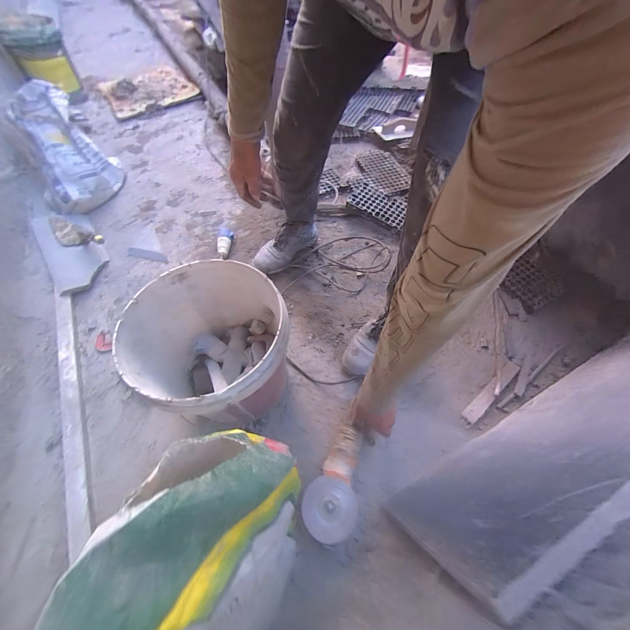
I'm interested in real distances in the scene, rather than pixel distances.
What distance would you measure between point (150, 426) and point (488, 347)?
993 millimetres

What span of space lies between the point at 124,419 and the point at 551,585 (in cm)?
85.7

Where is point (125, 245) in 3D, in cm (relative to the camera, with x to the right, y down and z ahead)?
(-75.3, -27.6, 105.9)

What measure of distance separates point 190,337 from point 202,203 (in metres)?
0.79

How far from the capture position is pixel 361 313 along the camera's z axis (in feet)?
2.89

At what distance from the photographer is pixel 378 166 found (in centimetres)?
134.1

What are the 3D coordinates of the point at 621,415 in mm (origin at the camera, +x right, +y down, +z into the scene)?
(472, 155, 411)

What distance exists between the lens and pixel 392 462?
25.33 inches

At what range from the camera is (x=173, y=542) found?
0.28 m

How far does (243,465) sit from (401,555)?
0.35 m

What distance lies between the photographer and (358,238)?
1.08m

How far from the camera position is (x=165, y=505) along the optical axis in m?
0.28

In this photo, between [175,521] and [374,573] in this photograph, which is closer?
[175,521]

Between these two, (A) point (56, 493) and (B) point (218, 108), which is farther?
(B) point (218, 108)

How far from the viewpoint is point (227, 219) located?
3.795 feet

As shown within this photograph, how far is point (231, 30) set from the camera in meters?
0.39

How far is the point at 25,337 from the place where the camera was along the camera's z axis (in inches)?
31.20

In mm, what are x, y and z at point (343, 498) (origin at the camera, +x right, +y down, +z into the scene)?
(59, 373, 543)

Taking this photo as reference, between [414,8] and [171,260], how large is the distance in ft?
3.44

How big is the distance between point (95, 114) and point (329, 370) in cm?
218.6

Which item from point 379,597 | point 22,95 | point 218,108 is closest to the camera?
point 379,597

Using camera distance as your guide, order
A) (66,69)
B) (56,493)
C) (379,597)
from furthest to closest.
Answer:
(66,69) → (56,493) → (379,597)

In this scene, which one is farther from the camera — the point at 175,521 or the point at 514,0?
the point at 175,521
